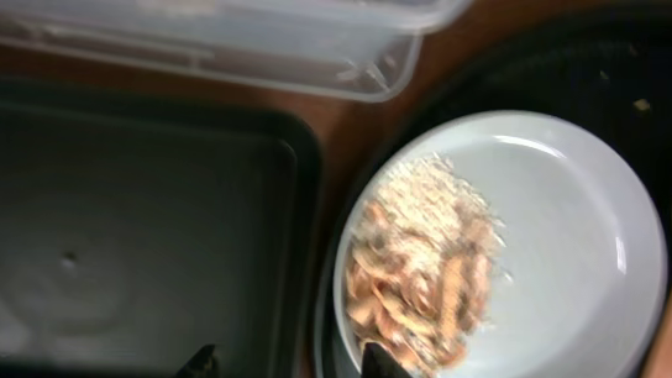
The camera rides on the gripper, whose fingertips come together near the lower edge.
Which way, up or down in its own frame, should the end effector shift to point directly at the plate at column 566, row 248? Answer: Down.
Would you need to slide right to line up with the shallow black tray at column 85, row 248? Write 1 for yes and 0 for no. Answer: 0
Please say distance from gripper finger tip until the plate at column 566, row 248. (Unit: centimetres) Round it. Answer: 22 centimetres.
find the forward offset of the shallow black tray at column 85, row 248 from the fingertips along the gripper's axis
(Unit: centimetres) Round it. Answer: 13 centimetres.
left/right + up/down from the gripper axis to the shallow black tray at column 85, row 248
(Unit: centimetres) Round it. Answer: Left: 12 centimetres; down: 4 centimetres.
